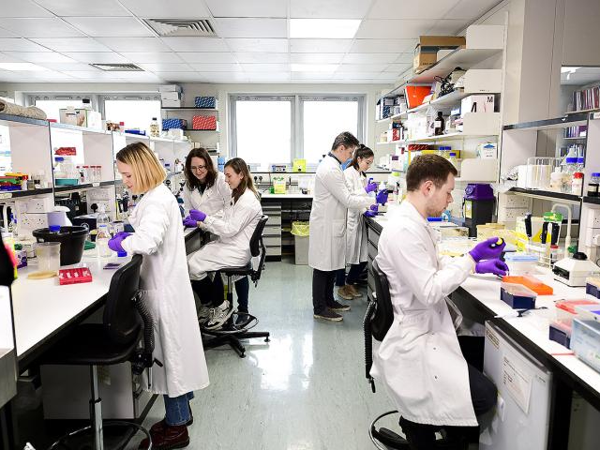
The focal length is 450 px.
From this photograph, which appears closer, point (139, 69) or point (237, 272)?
point (237, 272)

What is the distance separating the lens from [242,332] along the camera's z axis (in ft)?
11.0

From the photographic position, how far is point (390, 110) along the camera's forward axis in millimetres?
5798

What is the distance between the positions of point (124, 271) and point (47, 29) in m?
3.70

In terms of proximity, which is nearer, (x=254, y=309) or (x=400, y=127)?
(x=254, y=309)

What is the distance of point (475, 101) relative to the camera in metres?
3.26

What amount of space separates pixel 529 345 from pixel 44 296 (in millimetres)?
1863

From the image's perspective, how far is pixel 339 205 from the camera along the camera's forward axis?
387 cm

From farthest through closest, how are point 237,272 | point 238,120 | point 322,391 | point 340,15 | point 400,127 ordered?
point 238,120 → point 400,127 → point 340,15 → point 237,272 → point 322,391

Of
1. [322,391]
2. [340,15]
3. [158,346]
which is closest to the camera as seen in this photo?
[158,346]

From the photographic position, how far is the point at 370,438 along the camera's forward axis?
2193mm

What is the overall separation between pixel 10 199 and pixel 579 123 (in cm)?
289

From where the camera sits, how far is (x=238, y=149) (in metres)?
7.80

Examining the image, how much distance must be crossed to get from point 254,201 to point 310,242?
857 millimetres

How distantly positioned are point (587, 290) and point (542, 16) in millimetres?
2174

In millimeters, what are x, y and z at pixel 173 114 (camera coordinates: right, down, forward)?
(-2040, -1784, 7284)

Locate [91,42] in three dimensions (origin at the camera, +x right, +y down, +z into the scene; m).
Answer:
(-2.21, -1.93, 4.78)

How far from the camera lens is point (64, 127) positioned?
9.10 feet

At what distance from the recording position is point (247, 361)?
310 centimetres

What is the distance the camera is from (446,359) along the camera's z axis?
64.8 inches

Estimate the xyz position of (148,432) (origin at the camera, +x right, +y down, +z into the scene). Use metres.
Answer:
(-0.72, 0.99, 2.15)

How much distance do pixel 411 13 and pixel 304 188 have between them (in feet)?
11.1

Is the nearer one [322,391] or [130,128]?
[322,391]
